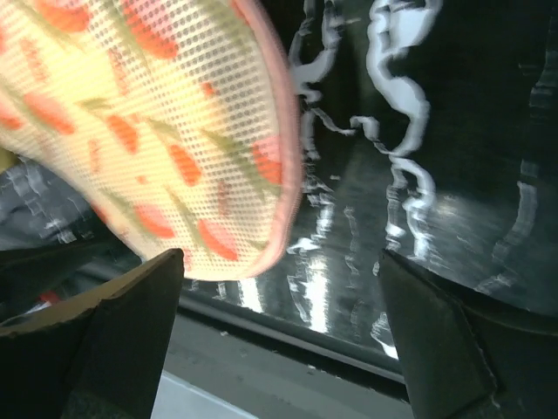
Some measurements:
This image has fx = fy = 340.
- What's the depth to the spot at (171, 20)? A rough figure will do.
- That's 0.13 meters.
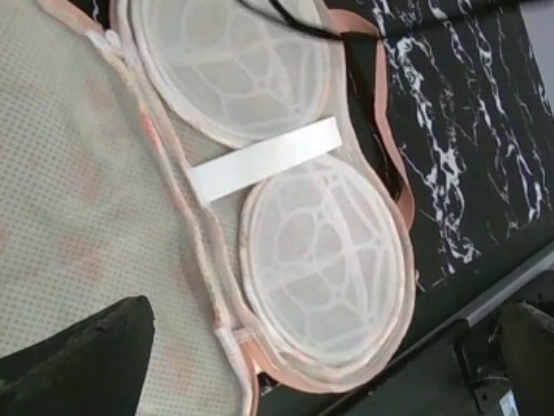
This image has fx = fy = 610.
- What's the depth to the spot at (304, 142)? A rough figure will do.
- That's 0.41 meters.
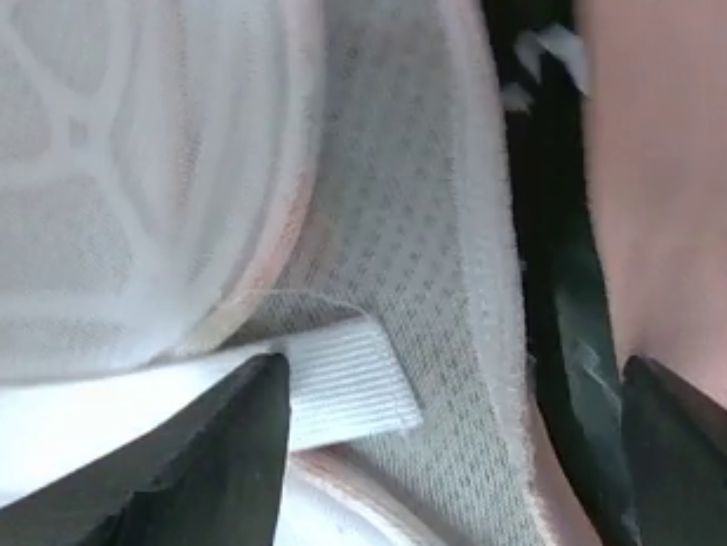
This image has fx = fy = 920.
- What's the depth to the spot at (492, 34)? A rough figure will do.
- That's 0.13 meters.
